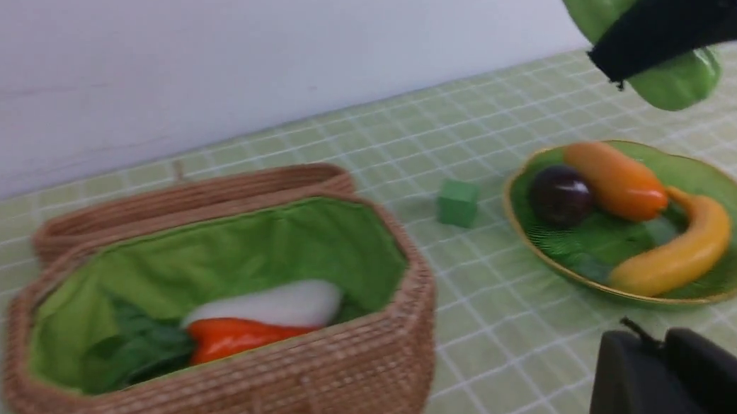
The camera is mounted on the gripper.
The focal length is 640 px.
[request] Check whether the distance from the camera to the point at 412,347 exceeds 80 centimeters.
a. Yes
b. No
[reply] b.
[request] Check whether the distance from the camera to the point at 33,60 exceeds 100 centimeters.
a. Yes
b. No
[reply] b.
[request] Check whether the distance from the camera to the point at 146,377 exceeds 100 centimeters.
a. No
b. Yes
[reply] a.
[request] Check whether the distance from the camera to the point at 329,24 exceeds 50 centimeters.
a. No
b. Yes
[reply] b.
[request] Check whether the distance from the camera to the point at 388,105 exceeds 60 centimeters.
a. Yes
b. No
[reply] a.
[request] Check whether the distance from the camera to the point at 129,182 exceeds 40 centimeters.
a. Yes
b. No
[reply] a.
